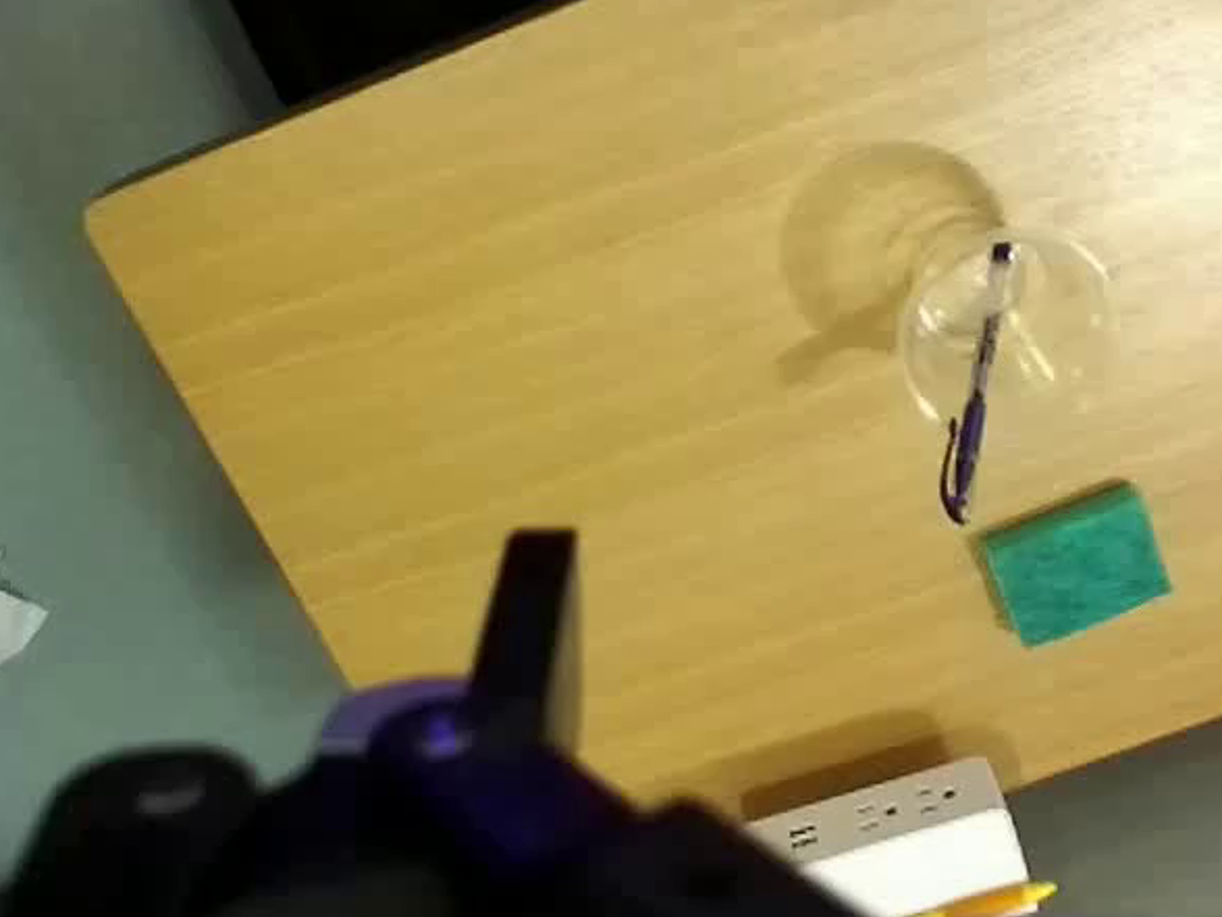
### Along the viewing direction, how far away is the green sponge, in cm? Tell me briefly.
The scene depth at the green sponge is 76.4 cm.

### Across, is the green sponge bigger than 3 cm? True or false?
true

